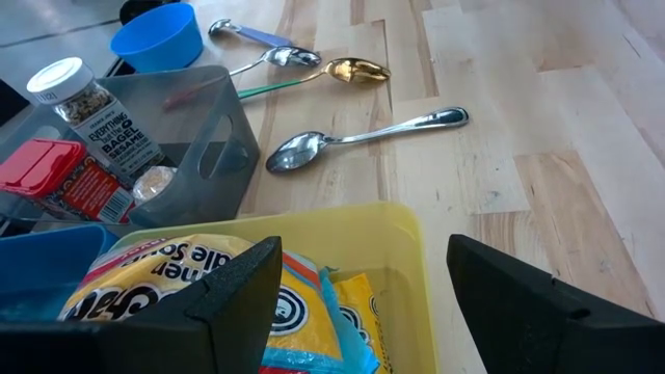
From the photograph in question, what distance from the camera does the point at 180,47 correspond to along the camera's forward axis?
1.421 feet

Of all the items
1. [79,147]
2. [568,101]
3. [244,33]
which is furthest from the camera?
[244,33]

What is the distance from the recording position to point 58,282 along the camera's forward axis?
26.7 centimetres

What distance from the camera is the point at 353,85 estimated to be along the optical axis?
0.344 meters

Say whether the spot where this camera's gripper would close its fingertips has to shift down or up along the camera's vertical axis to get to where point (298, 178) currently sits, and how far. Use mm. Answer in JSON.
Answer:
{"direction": "up", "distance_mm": 29}

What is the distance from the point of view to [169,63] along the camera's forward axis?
17.23 inches

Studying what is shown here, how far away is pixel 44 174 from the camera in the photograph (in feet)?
0.749

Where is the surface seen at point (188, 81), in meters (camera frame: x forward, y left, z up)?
(0.278, 0.122, 0.090)

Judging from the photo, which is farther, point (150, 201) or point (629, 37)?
point (629, 37)

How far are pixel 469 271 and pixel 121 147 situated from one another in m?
0.282

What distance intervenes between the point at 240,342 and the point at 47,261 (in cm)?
26.2

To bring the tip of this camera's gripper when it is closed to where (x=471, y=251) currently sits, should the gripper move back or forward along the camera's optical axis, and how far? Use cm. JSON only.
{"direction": "back", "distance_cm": 1.8}

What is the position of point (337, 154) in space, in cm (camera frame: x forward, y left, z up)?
(29.3, -0.1, 3.1)

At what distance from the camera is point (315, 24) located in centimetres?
43.7

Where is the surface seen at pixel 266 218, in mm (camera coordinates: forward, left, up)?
(185, 38, -16)

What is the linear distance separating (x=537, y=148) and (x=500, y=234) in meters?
0.081

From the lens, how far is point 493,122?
27.5 cm

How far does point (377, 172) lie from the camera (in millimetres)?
271

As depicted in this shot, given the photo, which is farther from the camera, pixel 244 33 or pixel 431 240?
pixel 244 33

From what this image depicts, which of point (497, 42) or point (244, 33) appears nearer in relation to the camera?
point (497, 42)

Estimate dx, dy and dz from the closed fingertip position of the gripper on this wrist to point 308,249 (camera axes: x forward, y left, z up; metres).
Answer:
(0.098, 0.027, -0.018)

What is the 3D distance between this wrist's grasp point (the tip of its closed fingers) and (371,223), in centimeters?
8.0

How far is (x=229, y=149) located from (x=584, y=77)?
302 mm

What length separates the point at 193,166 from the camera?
9.01 inches

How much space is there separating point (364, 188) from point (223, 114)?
4.88 inches

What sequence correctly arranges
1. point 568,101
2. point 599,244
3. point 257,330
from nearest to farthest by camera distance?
point 257,330 → point 599,244 → point 568,101

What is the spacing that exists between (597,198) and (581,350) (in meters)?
0.207
